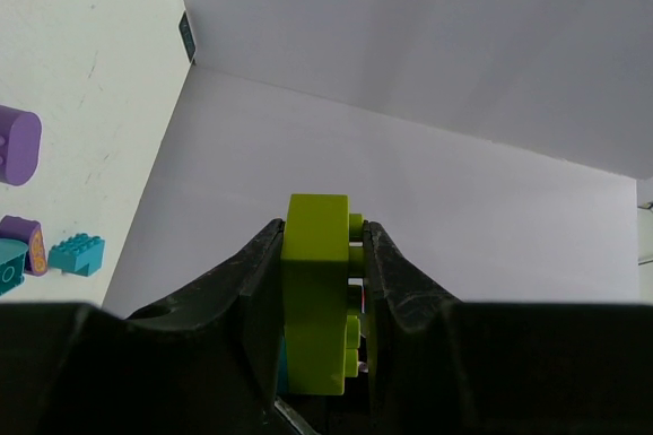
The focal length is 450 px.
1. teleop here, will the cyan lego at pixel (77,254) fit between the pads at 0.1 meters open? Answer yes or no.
Yes
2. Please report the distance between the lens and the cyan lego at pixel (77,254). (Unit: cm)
50.2 centimeters, roughly.
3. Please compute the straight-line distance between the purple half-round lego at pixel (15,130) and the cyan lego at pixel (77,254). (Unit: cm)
Somewhere around 20.3 centimeters.
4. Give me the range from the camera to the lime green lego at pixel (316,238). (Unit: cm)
About 13.0 centimeters.
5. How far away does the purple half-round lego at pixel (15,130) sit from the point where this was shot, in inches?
Around 13.7 inches.
